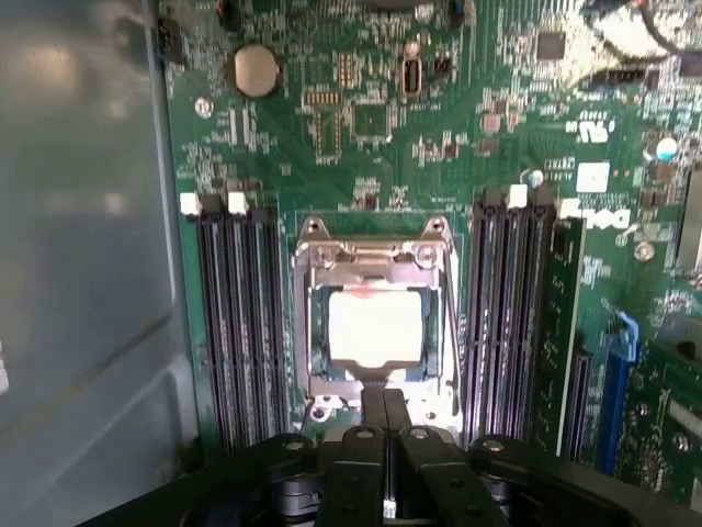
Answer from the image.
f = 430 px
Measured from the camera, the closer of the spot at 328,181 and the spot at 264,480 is the spot at 264,480.
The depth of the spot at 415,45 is 16.7 centimeters.
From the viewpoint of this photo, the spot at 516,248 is 19.2 centimeters away.
